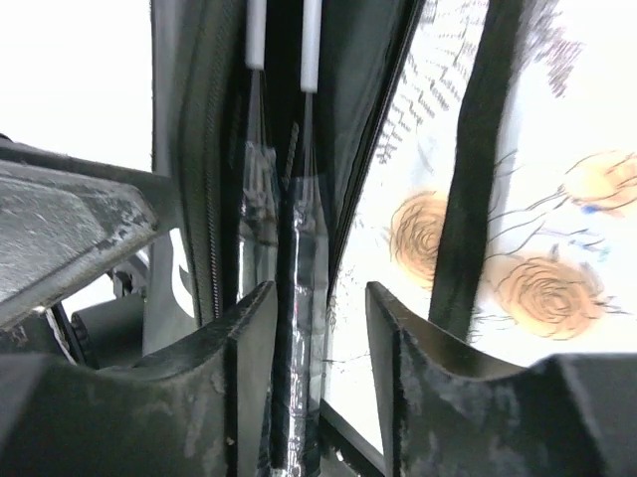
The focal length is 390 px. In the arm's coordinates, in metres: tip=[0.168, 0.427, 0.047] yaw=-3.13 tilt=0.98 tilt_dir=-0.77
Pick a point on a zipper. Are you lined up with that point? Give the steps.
Zipper: pixel (410, 20)
Going straight down, the gripper lands at: (371, 274)
Gap right in the picture ≈ 0.017 m
Gap up in the picture ≈ 0.097 m
Picture right, in the arm's axes = (cos(yaw), sin(yaw)) = (cos(-3.13), sin(-3.13)) = (-1.000, -0.012)
Picture up, in the arm's axes = (-sin(yaw), cos(yaw)) = (0.012, -1.000)
Move = gap right × picture right + gap up × picture up = 0.017 × (-1.000, -0.012) + 0.097 × (0.012, -1.000) = (-0.016, -0.097) m
New position = tip + move = (0.168, 0.427) + (-0.016, -0.097) = (0.152, 0.330) m
Distance to move = √((-0.016)² + (-0.097)²) = 0.098 m
Lined up (within 0.02 m)? 0.098 ≥ 0.02, so no
